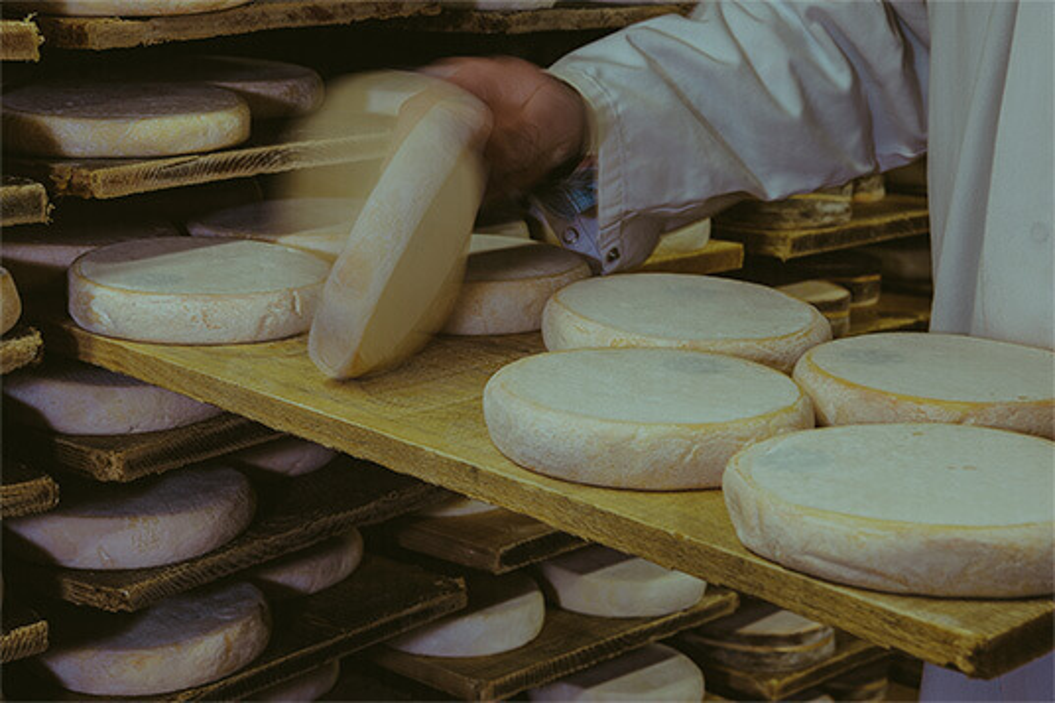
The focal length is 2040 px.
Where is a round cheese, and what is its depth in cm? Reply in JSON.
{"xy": [638, 416], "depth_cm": 185.7}
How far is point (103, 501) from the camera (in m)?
2.579
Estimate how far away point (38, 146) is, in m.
2.342
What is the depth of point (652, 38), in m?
2.326
